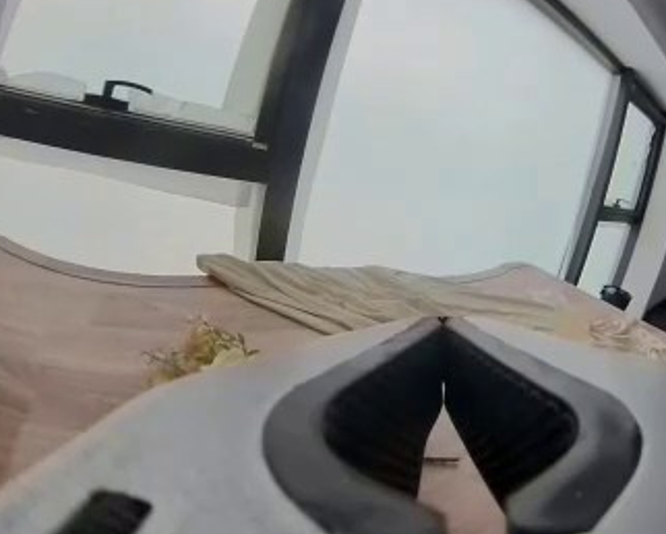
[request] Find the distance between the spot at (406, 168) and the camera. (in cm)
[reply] Around 96.2 cm.
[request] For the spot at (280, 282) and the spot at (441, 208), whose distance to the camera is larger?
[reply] The farther one is the spot at (441, 208).
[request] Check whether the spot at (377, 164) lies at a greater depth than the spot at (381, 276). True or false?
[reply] True.
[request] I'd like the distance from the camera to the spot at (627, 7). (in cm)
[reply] 51.9 cm from the camera.
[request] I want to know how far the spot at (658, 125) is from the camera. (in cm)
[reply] Around 130.3 cm.
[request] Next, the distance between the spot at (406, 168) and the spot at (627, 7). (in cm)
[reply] My estimate is 108.7 cm.
